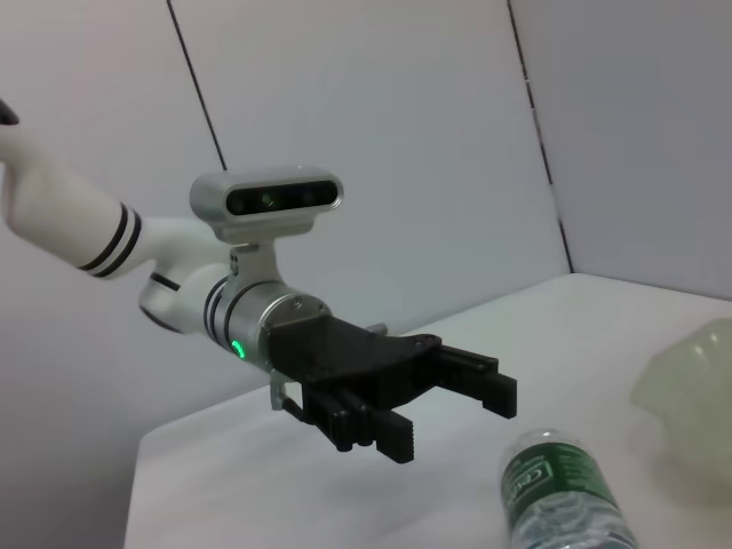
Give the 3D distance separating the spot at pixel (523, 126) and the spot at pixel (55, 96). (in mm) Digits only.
579
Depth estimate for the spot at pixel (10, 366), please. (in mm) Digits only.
811
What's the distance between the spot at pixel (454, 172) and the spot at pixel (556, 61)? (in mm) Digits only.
183
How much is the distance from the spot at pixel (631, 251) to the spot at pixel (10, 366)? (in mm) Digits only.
741
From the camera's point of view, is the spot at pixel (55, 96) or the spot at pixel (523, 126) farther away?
spot at pixel (523, 126)
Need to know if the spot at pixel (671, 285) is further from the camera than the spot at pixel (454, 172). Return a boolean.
False
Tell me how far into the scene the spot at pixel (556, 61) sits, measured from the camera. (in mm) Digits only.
846
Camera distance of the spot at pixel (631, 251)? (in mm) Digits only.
832
